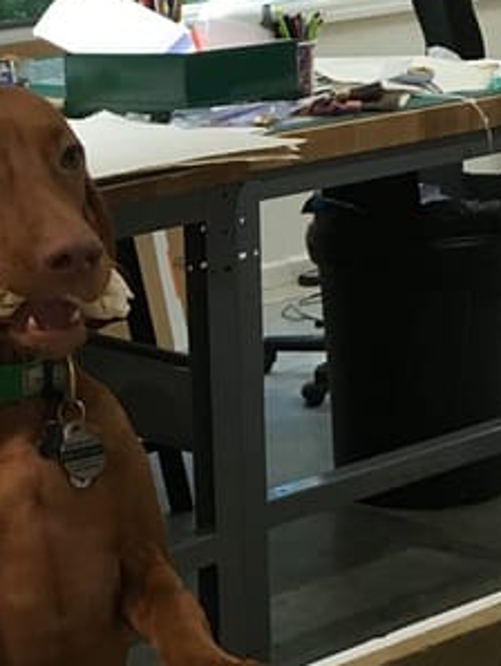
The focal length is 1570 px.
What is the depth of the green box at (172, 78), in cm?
219.9
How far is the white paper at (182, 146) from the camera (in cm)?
178.8
